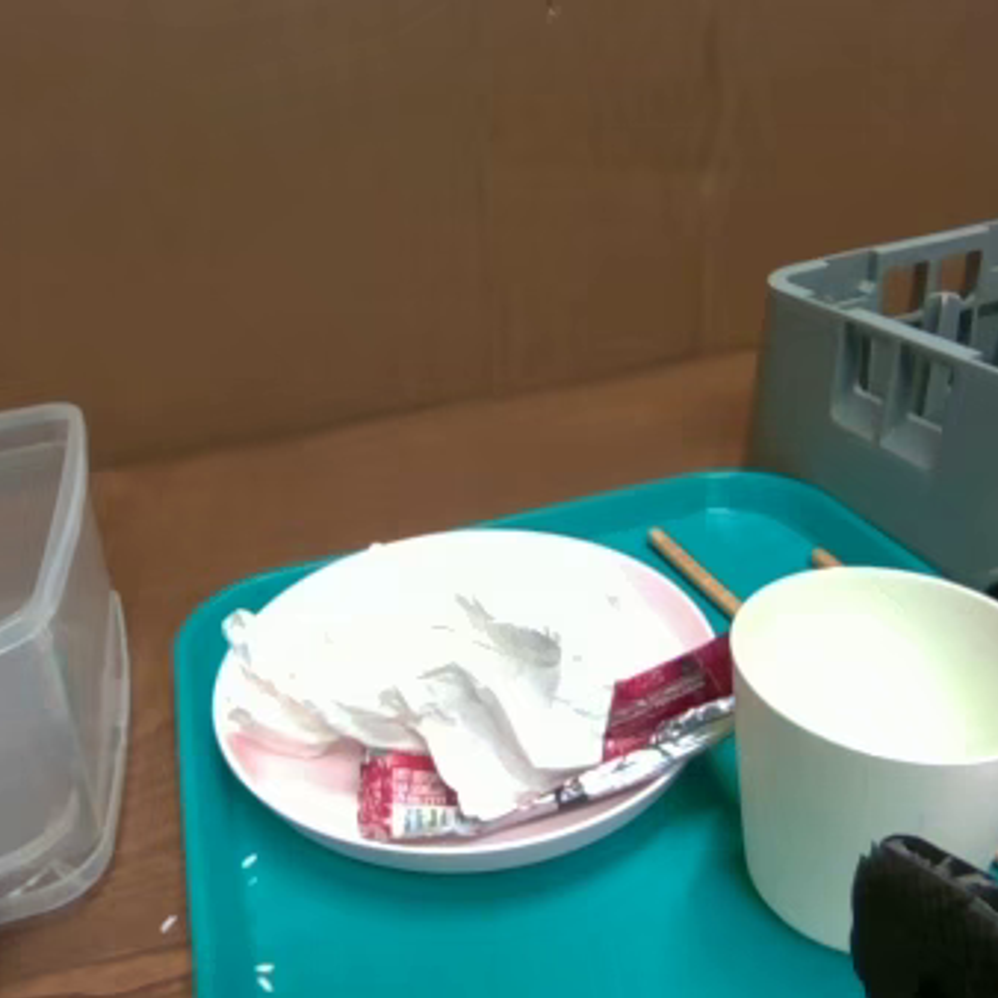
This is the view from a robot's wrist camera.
The off-center distance of the white cup from the gripper centerline is 5.6 inches right.
Distance from the fingertips to the plate located at (302, 786): 9.6 inches.
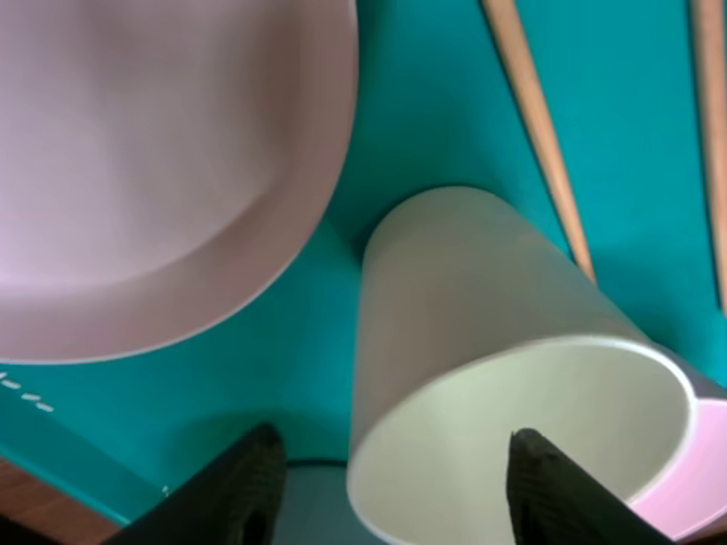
The off-center distance of the white cup located at (499, 350) from the gripper centerline is 0.7 inches right.
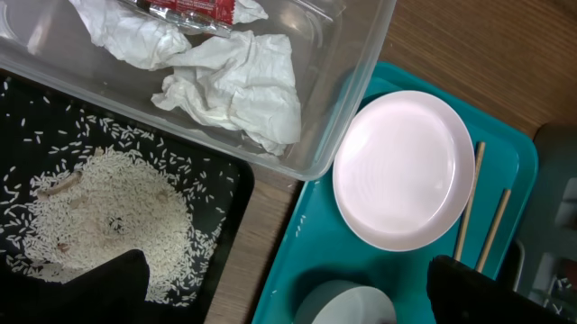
The off-center distance of the black tray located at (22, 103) from the gripper centerline is 9.4 inches left.
